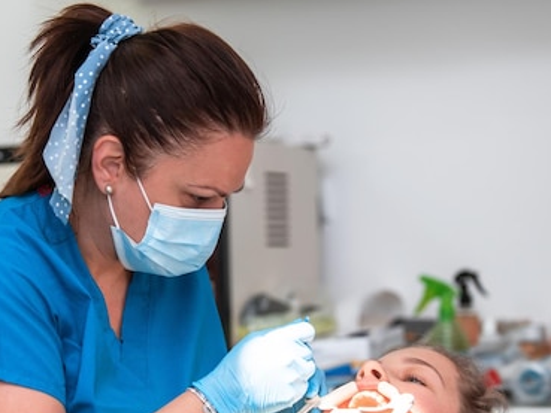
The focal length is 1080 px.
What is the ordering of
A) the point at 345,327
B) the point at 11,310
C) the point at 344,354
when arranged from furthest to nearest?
the point at 345,327 → the point at 344,354 → the point at 11,310

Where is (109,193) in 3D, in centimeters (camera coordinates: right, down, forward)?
(-20, -2, 130)

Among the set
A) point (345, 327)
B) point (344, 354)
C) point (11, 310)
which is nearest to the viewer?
point (11, 310)

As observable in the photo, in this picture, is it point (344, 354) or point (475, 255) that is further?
point (475, 255)

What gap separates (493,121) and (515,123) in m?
0.05

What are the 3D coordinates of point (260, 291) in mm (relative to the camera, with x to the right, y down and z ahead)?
(-32, 183, 2316)

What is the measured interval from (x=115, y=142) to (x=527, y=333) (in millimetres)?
1396

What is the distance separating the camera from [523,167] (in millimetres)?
2599

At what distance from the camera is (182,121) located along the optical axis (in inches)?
49.3

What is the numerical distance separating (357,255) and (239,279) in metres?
0.54

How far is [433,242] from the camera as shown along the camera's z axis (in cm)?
264

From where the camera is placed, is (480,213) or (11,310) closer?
(11,310)

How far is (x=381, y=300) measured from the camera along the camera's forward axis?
8.59 ft

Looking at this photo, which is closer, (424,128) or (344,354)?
(344,354)

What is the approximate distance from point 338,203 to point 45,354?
1580 mm

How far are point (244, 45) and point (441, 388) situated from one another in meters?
1.40

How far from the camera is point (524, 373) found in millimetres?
2076

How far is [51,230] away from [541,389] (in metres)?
1.12

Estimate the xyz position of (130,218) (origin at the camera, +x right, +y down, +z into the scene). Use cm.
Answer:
(-18, 1, 130)

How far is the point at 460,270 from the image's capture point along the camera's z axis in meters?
2.63

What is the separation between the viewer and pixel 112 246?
1.36m

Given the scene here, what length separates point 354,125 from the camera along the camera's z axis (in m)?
2.69

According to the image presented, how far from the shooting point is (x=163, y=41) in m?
1.29
